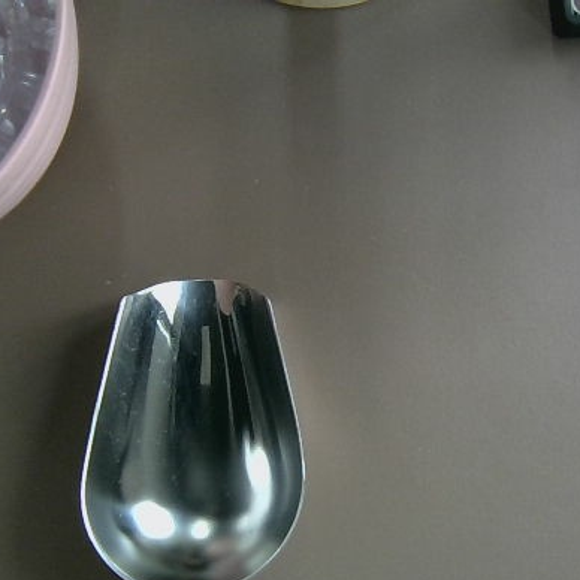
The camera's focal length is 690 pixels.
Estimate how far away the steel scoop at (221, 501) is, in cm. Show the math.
Physical span ≈ 9.8 cm
Opposite edges: (81, 476), (297, 515)
Span in pixels = √((297 − 81)² + (515 − 476)²) = 219 px
Depth = focal length × physical span ÷ span in pixels = 690 × 9.8 ÷ 219 = 30.9 cm
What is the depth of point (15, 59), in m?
0.290
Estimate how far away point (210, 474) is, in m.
0.326
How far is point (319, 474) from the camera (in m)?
0.356
